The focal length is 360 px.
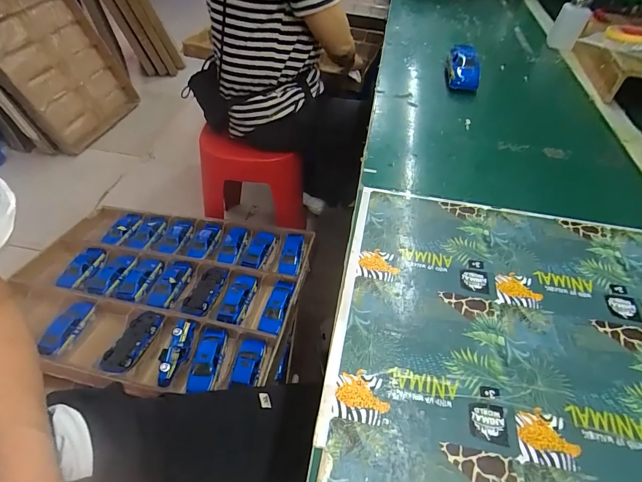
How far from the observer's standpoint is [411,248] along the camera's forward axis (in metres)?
0.400

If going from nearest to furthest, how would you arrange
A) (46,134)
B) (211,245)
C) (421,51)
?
(421,51)
(211,245)
(46,134)

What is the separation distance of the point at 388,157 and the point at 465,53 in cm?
31.8

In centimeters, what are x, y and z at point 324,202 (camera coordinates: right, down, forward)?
(1.1, -12.7, 119.4)

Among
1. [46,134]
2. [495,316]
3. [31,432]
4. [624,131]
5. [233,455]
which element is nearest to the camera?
[31,432]

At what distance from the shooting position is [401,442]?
0.272 metres

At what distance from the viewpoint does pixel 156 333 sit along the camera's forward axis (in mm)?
731

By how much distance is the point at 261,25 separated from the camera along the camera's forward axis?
2.493 ft

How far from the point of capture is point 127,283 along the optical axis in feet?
2.681

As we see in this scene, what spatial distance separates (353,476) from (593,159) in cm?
54.1

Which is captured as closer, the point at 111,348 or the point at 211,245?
the point at 111,348

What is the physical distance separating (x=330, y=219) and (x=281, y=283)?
1.545ft

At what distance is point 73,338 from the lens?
0.735m

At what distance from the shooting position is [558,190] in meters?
0.491

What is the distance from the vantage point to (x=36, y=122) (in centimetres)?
158.7

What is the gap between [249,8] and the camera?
74.7 centimetres

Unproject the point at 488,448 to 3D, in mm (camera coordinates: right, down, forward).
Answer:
(127, 157, 271)

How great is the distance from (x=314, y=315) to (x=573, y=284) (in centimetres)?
89.5

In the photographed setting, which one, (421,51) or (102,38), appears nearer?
(421,51)

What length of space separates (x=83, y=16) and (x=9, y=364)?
2259mm

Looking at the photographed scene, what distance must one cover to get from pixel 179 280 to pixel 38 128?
133.6 cm

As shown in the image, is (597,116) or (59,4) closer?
(597,116)

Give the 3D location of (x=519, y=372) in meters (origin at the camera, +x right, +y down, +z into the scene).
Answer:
(0.173, 0.114, 0.311)
